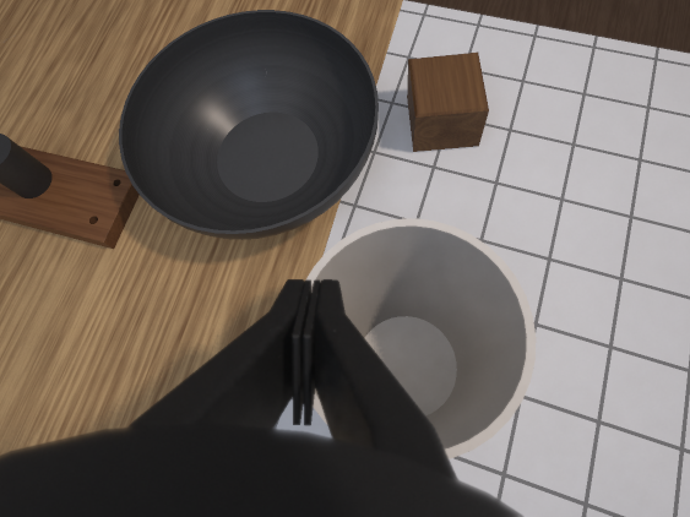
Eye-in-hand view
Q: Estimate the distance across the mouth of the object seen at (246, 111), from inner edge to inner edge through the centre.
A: 0.14 m.
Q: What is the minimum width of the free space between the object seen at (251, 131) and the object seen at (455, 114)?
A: 0.02 m.
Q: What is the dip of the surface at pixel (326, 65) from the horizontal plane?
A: 54 deg.
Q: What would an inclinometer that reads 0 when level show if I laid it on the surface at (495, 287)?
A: 83 deg.
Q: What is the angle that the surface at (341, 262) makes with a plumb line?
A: 7 deg.
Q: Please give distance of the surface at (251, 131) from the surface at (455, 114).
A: 0.13 m.
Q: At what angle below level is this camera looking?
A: 71 deg.
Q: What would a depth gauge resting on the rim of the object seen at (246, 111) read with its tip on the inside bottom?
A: 0.05 m.
